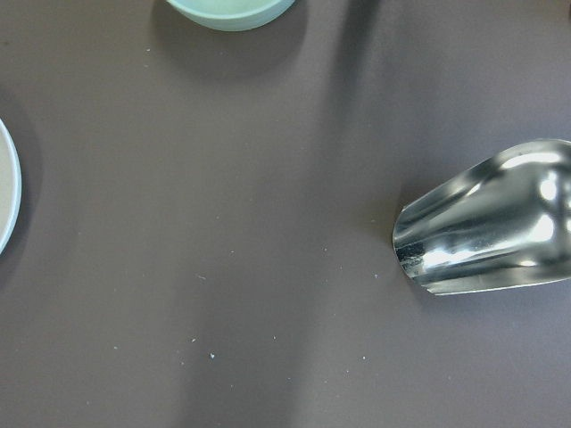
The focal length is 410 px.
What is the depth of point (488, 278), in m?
0.297
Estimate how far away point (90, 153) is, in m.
0.350
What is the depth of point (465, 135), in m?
0.327
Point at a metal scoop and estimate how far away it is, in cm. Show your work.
Position in the image: (491, 229)
Opposite edges: (478, 164), (493, 289)
Span in pixels = sqrt((493 - 478)^2 + (289 - 164)^2) = 126 px
Actual span: about 9.0 cm
Depth = focal length * actual span / span in pixels = 410 * 9.0 / 126 = 29.3 cm
